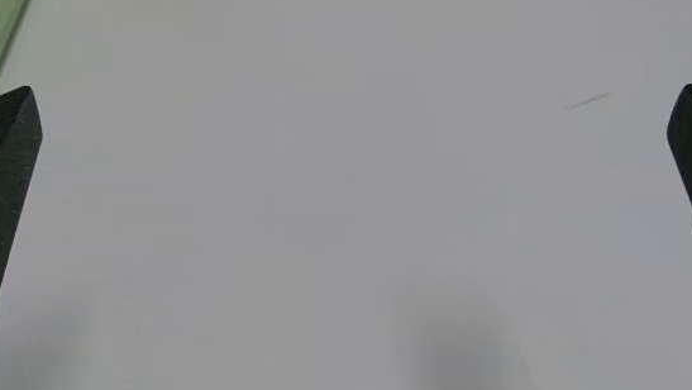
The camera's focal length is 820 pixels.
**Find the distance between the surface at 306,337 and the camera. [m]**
Roughly 0.209 meters

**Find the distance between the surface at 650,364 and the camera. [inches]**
Roughly 8.1 inches

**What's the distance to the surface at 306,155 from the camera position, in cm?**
Roughly 25.1 centimeters

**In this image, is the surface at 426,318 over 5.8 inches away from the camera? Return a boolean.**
True

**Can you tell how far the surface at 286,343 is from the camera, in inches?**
Roughly 8.2 inches

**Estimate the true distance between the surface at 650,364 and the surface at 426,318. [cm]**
Roughly 5.4 centimeters

